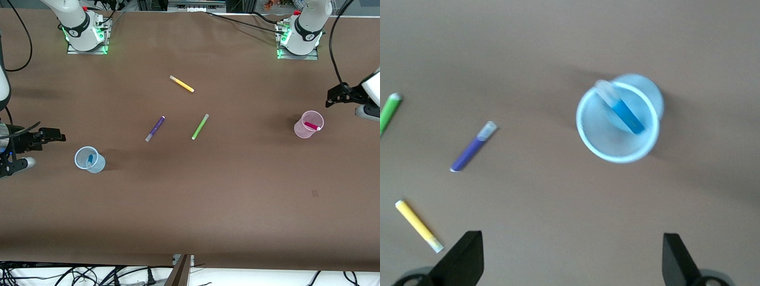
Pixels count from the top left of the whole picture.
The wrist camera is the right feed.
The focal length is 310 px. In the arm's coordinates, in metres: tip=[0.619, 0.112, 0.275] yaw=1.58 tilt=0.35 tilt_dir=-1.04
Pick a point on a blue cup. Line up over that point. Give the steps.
Blue cup: pixel (618, 128)
Where the gripper would land: (646, 118)
Offset right in the image ≈ -0.039 m
Offset up in the image ≈ -0.019 m
Image right, in the arm's axes = (cos(yaw), sin(yaw)) = (cos(1.58), sin(1.58)) = (-0.009, 1.000)
Image up, in the arm's axes = (-sin(yaw), cos(yaw)) = (-1.000, -0.009)
Move = offset right × image right + offset up × image up = -0.039 × (-0.009, 1.000) + (-0.019) × (-1.000, -0.009) = (0.019, -0.039) m
Target = tip + move = (0.619, 0.112) + (0.019, -0.039) = (0.638, 0.073) m
Distance to move = √(0.019² + (-0.039)²) = 0.043 m
Lined up already (within 0.02 m)? 0.043 ≥ 0.02, so no
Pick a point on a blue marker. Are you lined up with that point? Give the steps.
Blue marker: pixel (623, 113)
Where the gripper would land: (646, 118)
Offset right in the image ≈ -0.019 m
Offset up in the image ≈ 0.021 m
Image right, in the arm's axes = (cos(yaw), sin(yaw)) = (cos(1.58), sin(1.58)) = (-0.009, 1.000)
Image up, in the arm's axes = (-sin(yaw), cos(yaw)) = (-1.000, -0.009)
Move = offset right × image right + offset up × image up = -0.019 × (-0.009, 1.000) + 0.021 × (-1.000, -0.009) = (-0.021, -0.019) m
Target = tip + move = (0.619, 0.112) + (-0.021, -0.019) = (0.598, 0.093) m
Distance to move = √((-0.021)² + (-0.019)²) = 0.028 m
Lined up (within 0.02 m)? 0.028 ≥ 0.02, so no
